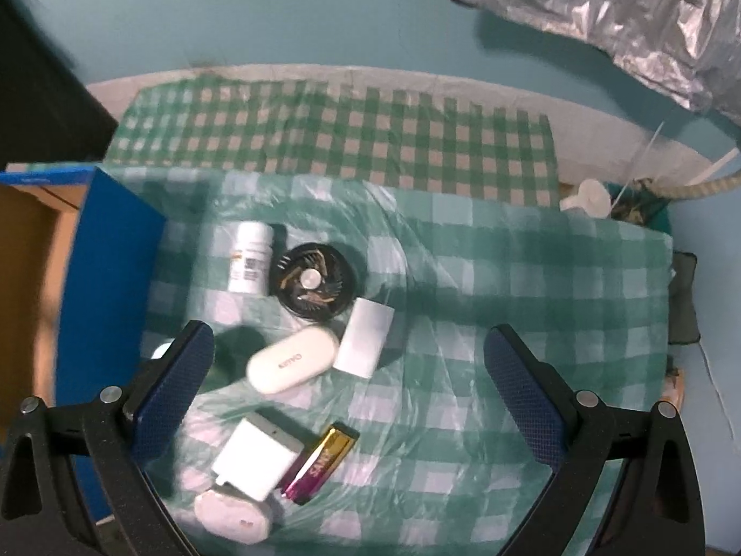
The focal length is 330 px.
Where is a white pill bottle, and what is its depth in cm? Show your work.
Position in the image: (254, 238)
Opposite edges: (247, 293), (254, 221)
Span in the image = sqrt((254 - 247)**2 + (293 - 221)**2) = 72 px
True span ~ 5.8 cm
Depth = focal length * true span / span in the image = 330 * 5.8 / 72 = 26.6 cm
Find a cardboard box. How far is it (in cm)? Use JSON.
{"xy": [65, 243], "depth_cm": 29.9}
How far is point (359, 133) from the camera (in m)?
0.702
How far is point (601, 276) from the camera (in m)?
0.247
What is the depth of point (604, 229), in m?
0.258
